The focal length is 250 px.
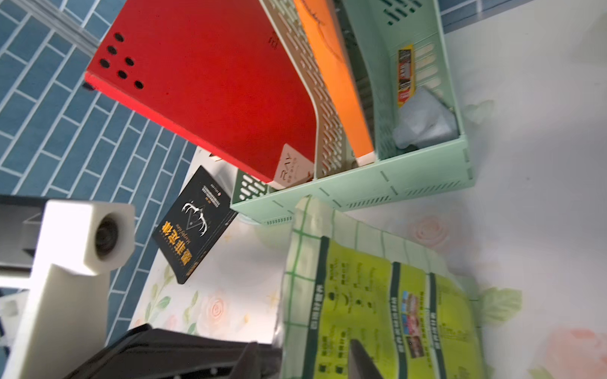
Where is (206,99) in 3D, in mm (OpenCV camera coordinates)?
(-116, -100, 306)

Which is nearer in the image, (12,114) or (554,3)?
(554,3)

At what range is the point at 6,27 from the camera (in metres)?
0.552

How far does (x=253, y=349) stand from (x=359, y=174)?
24.6cm

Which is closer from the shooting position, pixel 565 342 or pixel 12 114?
pixel 565 342

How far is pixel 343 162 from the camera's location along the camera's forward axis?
0.411 meters

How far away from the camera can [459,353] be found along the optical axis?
0.180m

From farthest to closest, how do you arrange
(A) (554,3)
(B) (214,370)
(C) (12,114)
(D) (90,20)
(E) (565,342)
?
(D) (90,20) → (C) (12,114) → (A) (554,3) → (E) (565,342) → (B) (214,370)

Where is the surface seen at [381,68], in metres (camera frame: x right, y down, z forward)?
(0.116, -0.169, 0.396)

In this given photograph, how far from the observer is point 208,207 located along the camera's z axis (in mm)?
572

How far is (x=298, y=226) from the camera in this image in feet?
0.457

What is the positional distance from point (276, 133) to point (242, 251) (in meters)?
0.238

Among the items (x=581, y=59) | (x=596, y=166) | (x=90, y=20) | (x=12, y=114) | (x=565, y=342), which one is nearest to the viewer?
(x=565, y=342)

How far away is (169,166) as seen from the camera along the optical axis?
816mm

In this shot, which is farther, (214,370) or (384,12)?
(384,12)

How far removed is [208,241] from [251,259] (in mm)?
140

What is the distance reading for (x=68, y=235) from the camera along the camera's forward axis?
98 millimetres

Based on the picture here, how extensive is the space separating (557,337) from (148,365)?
0.311 metres

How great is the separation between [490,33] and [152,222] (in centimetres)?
87.2

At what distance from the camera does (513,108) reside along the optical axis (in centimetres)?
31.9

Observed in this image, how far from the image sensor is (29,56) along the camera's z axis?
22.53 inches

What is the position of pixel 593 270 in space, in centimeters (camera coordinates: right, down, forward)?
(25.2, 6.6, 22.3)

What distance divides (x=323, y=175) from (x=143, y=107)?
22.3cm
